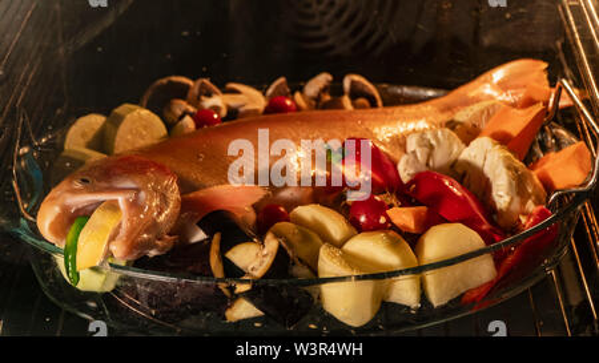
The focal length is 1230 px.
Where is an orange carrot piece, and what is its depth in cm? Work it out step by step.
Position in the image: (515, 126)
Endpoints: (481, 136), (543, 117)
Size in the image = √((543 − 481)² + (136 − 117)²) = 65 px
True size ≈ 4.6 cm
Depth = focal length × true size ÷ size in the image = 1230 × 4.6 ÷ 65 = 87.0 cm
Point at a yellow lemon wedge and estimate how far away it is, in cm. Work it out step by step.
Position in the image: (97, 234)
Endpoints: (80, 270), (115, 201)
Size in the image = √((115 − 80)² + (270 − 201)²) = 77 px
True size ≈ 4.6 cm
Depth = focal length × true size ÷ size in the image = 1230 × 4.6 ÷ 77 = 73.5 cm
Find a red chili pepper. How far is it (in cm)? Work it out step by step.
Position in the image: (453, 204)
Endpoints: (414, 177), (503, 237)
Size in the image = √((503 − 414)² + (237 − 177)²) = 107 px
True size ≈ 6.9 cm
Depth = focal length × true size ÷ size in the image = 1230 × 6.9 ÷ 107 = 79.3 cm
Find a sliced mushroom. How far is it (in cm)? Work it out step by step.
Position in the image: (165, 92)
Endpoints: (140, 105), (191, 80)
Size in the image = √((191 − 140)² + (105 − 80)²) = 57 px
True size ≈ 4.4 cm
Depth = focal length × true size ÷ size in the image = 1230 × 4.4 ÷ 57 = 94.9 cm
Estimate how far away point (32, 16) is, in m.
0.936
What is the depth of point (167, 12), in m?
1.070
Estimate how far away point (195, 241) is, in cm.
77.1
